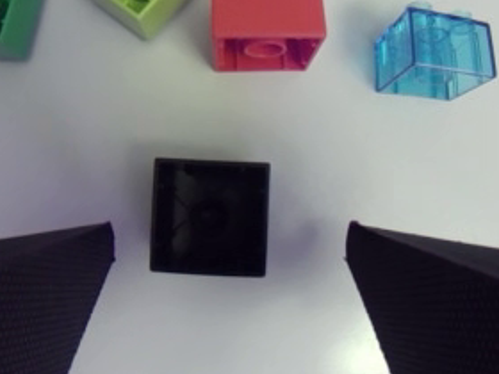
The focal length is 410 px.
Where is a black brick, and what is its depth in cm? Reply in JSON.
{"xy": [209, 216], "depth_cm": 11.0}
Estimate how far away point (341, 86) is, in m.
0.138
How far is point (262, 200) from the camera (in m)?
0.109
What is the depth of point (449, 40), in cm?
11.0
